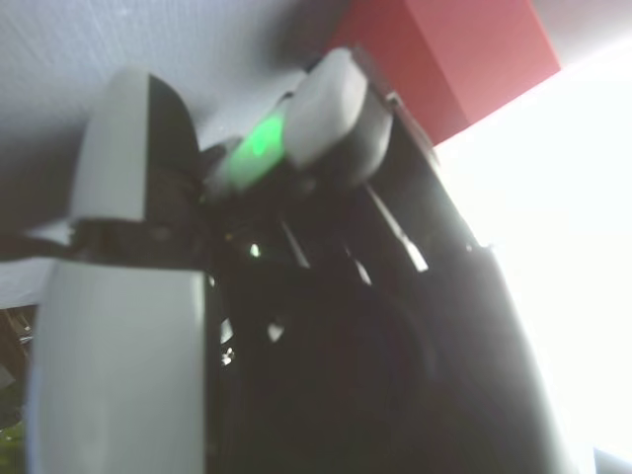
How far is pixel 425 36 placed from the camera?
0.521 feet

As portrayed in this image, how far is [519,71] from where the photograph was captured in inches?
7.07

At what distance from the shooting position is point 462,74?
0.165 m

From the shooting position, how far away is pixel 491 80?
6.73 inches

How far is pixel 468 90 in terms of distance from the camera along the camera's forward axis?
0.541 feet
